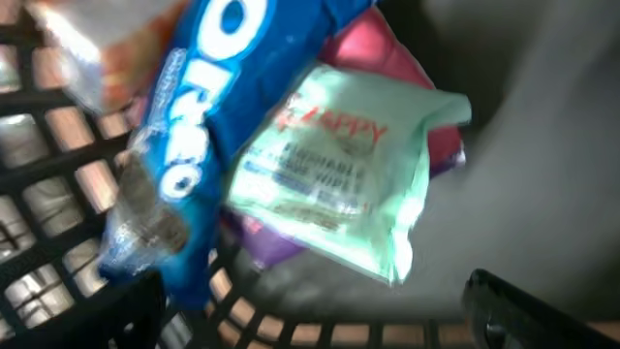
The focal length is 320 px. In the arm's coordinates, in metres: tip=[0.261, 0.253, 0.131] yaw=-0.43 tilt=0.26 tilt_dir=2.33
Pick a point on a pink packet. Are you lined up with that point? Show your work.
Pink packet: at (374, 50)
Going straight down, the gripper lands at: (326, 242)
Error right in the image ≈ 0.012 m
Error up in the image ≈ 0.068 m
Image right, in the arm's axes = (cos(yaw), sin(yaw)) = (cos(-0.43), sin(-0.43)) = (0.909, -0.417)
Image up, in the arm's axes = (-sin(yaw), cos(yaw)) = (0.417, 0.909)
Move = error right * image right + error up * image up = 0.012 * (0.909, -0.417) + 0.068 * (0.417, 0.909) = (0.039, 0.057) m
Target = tip + move = (0.261, 0.253) + (0.039, 0.057) = (0.300, 0.310) m
Distance to move = sqrt(0.039^2 + 0.057^2) = 0.069 m
Lined up (within 0.02 m)? 0.069 >= 0.02, so no
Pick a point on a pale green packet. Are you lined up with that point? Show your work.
Pale green packet: at (350, 174)
Going straight down, the gripper lands at: (326, 242)
Error right in the image ≈ 0.008 m
Error up in the image ≈ 0.027 m
Image right, in the arm's axes = (cos(yaw), sin(yaw)) = (cos(-0.43), sin(-0.43)) = (0.909, -0.417)
Image up, in the arm's axes = (-sin(yaw), cos(yaw)) = (0.417, 0.909)
Move = error right * image right + error up * image up = 0.008 * (0.909, -0.417) + 0.027 * (0.417, 0.909) = (0.019, 0.021) m
Target = tip + move = (0.261, 0.253) + (0.019, 0.021) = (0.280, 0.274) m
Distance to move = sqrt(0.019^2 + 0.021^2) = 0.028 m
Lined up (within 0.02 m)? 0.028 >= 0.02, so no
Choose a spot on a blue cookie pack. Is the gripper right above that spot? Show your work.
Blue cookie pack: at (194, 145)
Going straight down, the gripper lands at: (326, 242)
Error right in the image ≈ -0.045 m
Error up in the image ≈ 0.036 m
Image right, in the arm's axes = (cos(yaw), sin(yaw)) = (cos(-0.43), sin(-0.43)) = (0.909, -0.417)
Image up, in the arm's axes = (-sin(yaw), cos(yaw)) = (0.417, 0.909)
Move = error right * image right + error up * image up = -0.045 * (0.909, -0.417) + 0.036 * (0.417, 0.909) = (-0.026, 0.051) m
Target = tip + move = (0.261, 0.253) + (-0.026, 0.051) = (0.235, 0.304) m
Distance to move = sqrt((-0.026)^2 + 0.051^2) = 0.057 m
Lined up (within 0.02 m)? 0.057 >= 0.02, so no
